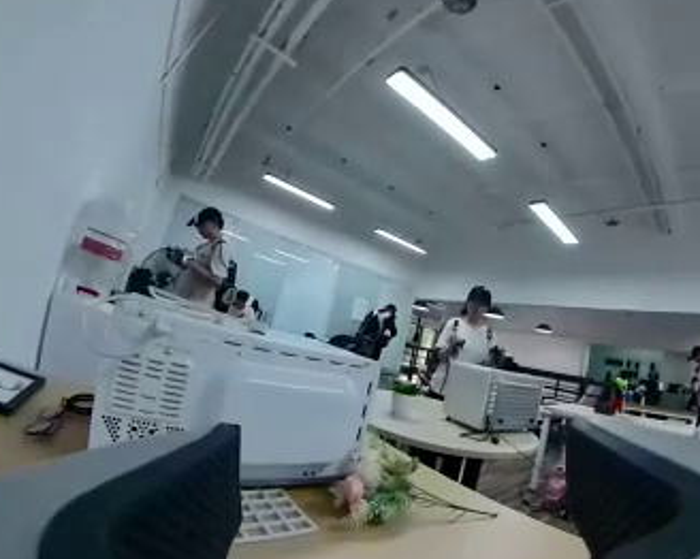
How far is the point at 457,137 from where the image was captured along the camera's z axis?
255.4cm

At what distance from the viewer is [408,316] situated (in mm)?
6320

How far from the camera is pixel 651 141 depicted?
7.413 ft

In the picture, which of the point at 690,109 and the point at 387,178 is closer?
the point at 690,109

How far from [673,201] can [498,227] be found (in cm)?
313.7

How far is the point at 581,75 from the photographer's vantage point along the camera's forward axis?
214.0 cm

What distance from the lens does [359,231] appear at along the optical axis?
6053mm

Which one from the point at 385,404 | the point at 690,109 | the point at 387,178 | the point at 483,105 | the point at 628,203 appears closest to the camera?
the point at 385,404

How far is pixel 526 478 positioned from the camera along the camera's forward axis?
2.492m

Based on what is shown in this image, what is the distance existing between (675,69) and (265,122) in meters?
5.188

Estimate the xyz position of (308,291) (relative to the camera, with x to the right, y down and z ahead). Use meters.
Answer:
(-0.743, 0.208, 5.778)

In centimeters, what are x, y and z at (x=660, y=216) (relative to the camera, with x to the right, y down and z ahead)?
(432.8, -88.7, 320.9)

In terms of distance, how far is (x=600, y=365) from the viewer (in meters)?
4.093

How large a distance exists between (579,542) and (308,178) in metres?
5.896

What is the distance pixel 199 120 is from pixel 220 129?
1.172m

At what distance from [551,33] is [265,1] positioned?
2.479 metres

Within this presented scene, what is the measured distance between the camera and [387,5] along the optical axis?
2264mm

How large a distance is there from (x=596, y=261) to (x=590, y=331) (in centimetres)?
117.2

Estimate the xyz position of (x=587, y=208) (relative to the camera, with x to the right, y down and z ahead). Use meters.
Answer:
(3.607, -1.107, 4.019)

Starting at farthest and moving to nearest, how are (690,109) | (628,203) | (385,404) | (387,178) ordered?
(387,178) → (628,203) → (690,109) → (385,404)

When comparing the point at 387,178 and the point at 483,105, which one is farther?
the point at 387,178

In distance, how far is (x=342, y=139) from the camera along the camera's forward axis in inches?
184.30

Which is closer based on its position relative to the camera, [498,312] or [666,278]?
[666,278]
